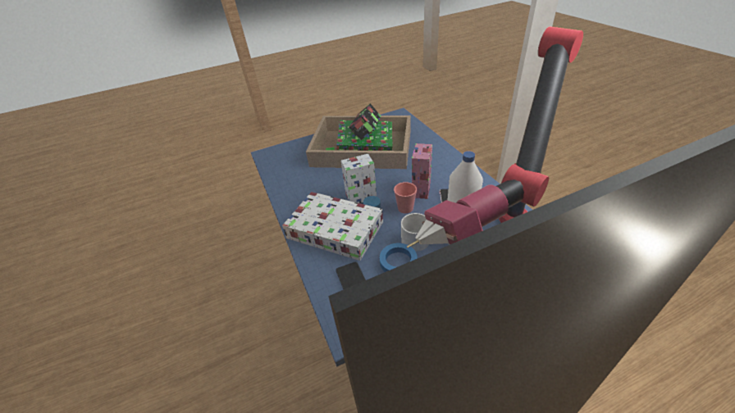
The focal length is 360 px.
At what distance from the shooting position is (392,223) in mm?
1211

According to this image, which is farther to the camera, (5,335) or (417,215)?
(5,335)

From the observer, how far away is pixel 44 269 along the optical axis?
2.217 m

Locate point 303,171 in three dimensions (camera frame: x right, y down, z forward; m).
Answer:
(-0.258, -0.142, 1.476)

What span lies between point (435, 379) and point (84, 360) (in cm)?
195.5

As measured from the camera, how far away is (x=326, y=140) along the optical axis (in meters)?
1.640

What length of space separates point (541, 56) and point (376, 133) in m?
0.756

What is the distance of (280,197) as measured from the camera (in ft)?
4.458

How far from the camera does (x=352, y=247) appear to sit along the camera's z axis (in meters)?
1.071

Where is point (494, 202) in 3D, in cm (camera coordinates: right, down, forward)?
(24.0, -0.7, 68.7)

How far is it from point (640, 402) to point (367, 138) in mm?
1495

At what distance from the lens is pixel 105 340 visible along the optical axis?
5.951 ft

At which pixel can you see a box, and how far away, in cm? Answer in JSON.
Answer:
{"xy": [422, 170], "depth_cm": 121.1}

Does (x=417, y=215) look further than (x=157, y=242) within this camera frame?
No

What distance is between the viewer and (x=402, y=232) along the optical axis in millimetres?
1098

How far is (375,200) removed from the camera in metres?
1.265

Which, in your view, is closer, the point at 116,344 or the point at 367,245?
the point at 367,245

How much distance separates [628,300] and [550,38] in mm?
580
